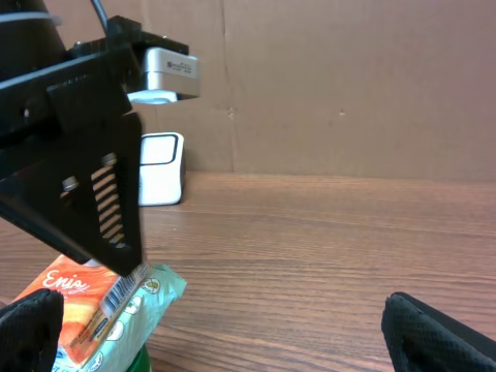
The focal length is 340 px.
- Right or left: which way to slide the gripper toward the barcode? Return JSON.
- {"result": "left"}
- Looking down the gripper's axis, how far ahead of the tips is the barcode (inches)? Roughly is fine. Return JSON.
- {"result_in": 3}
